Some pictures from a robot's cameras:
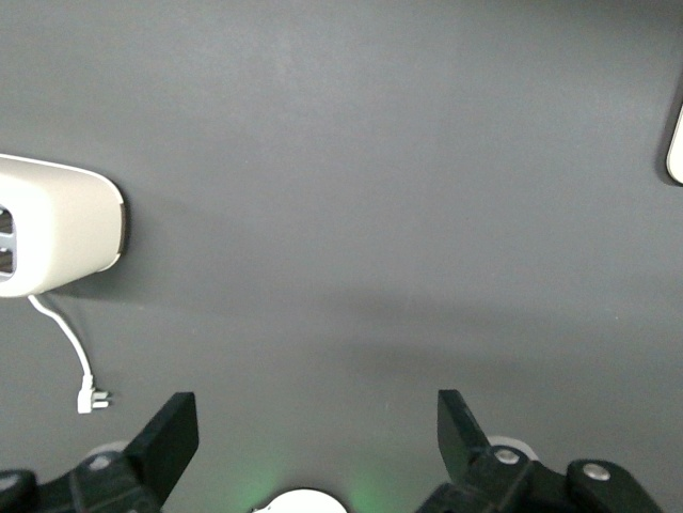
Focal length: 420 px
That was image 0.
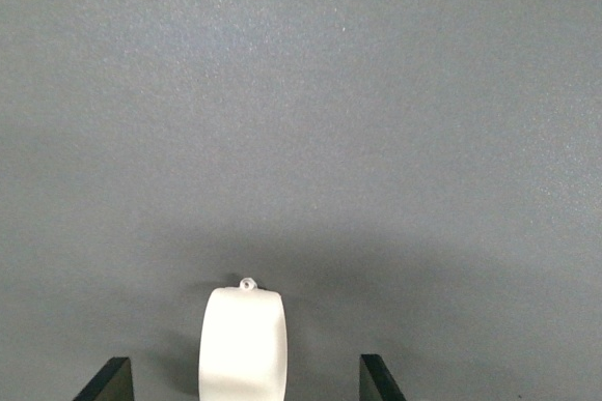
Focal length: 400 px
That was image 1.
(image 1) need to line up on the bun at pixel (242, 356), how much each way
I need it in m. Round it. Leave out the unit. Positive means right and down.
[+0.00, -0.01]
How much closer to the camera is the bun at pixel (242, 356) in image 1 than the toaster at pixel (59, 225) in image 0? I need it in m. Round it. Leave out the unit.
0.27
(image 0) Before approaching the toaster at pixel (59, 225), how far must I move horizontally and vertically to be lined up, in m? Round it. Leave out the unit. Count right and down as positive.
[-0.29, -0.08]
